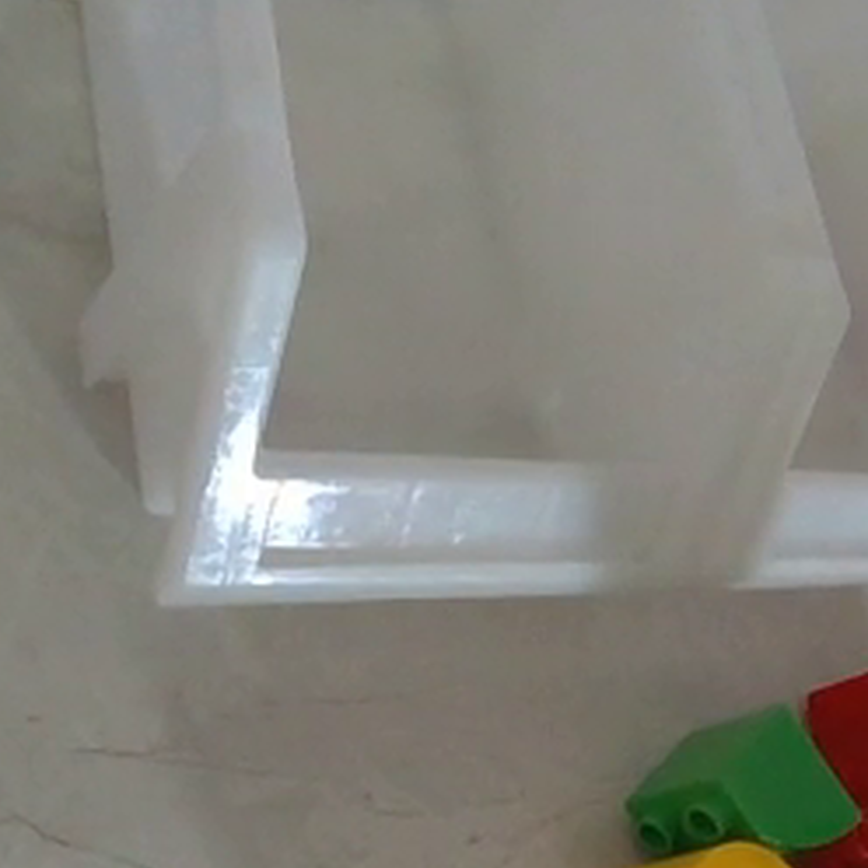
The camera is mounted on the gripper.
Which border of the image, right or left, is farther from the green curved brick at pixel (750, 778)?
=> left
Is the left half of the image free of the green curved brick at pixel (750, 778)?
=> yes
